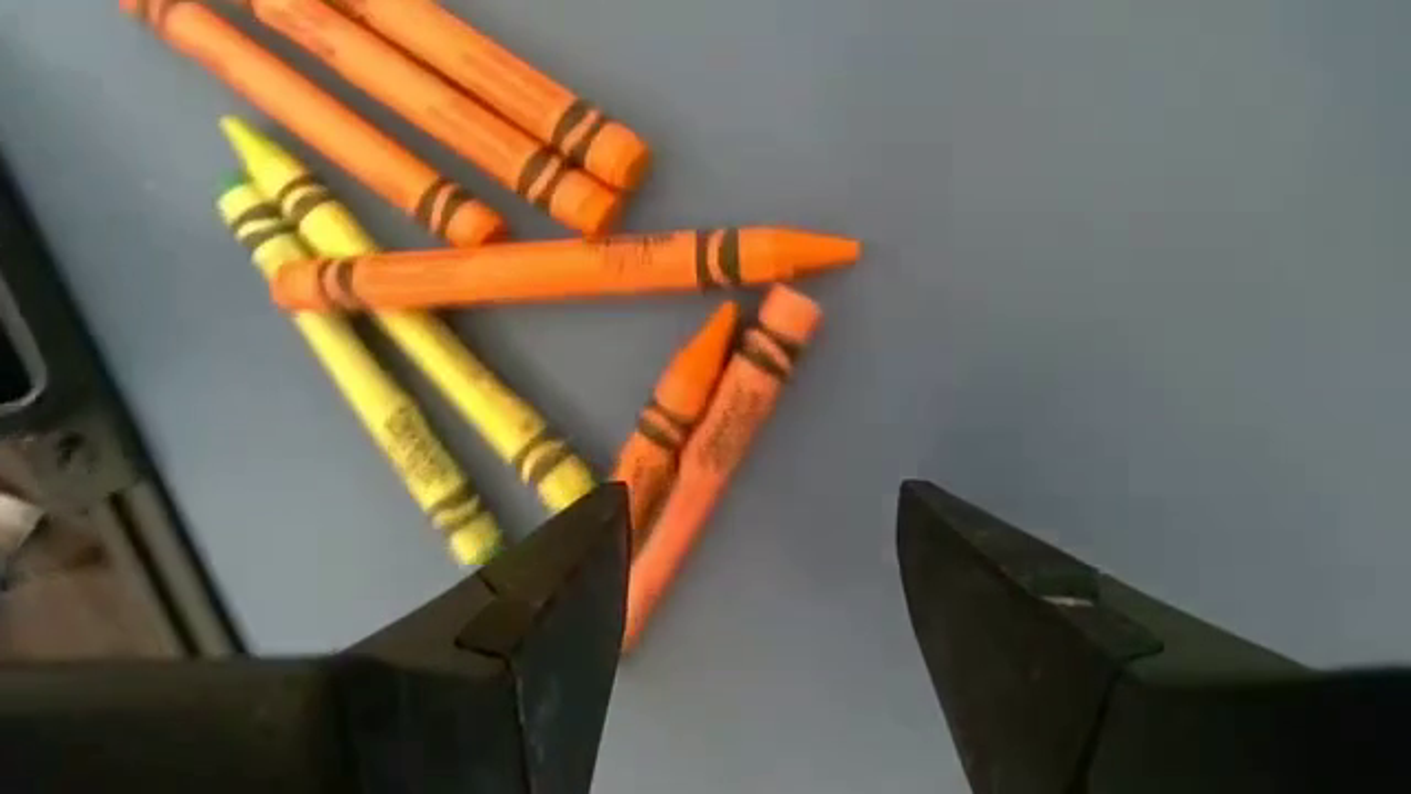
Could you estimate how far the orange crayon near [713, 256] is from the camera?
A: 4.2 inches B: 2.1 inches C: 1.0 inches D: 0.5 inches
A

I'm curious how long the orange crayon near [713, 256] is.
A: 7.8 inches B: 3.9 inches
B

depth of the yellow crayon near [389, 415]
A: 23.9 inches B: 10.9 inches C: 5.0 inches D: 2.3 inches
C

